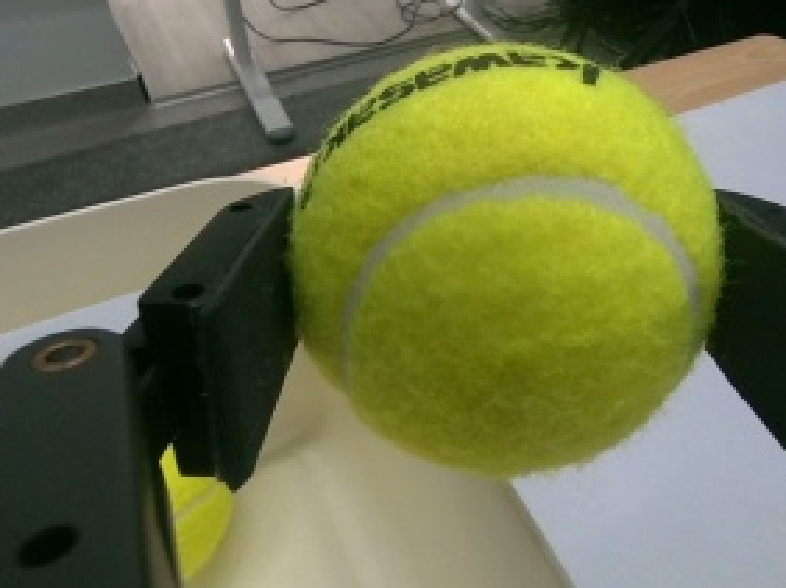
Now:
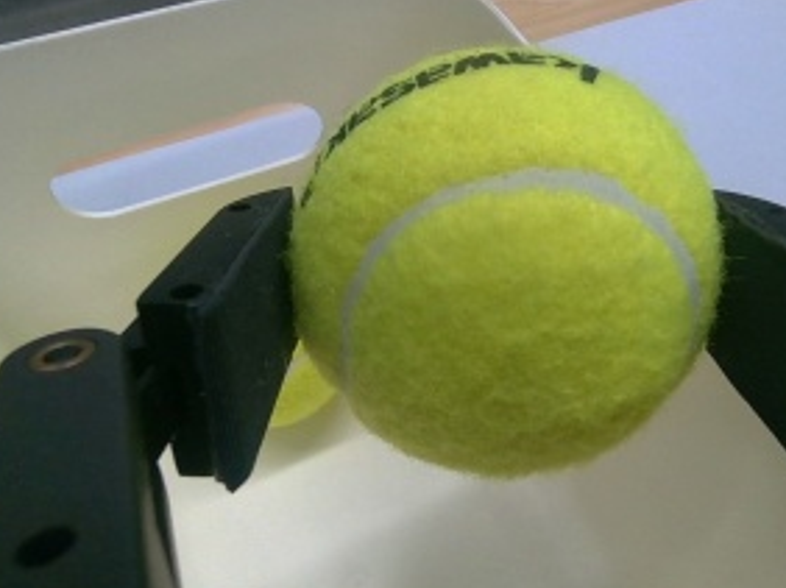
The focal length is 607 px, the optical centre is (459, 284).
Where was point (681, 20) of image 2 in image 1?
hidden
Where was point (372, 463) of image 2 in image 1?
out of view
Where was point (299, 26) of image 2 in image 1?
[162, 226]
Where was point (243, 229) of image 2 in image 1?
on the gripper
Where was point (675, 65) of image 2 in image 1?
hidden
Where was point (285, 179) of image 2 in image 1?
hidden
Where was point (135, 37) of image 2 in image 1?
[2, 248]
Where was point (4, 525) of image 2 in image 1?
on the gripper
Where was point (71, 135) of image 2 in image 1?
out of view
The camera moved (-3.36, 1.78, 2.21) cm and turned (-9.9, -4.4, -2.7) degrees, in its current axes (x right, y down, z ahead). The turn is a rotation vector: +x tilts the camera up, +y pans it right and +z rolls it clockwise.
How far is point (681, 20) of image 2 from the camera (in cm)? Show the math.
In image 1: hidden, so can't triangulate
Depth by eye ≈ 39.6 cm
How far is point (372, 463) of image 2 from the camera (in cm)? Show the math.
In image 1: out of view, so can't triangulate
Depth by eye ≈ 23.2 cm
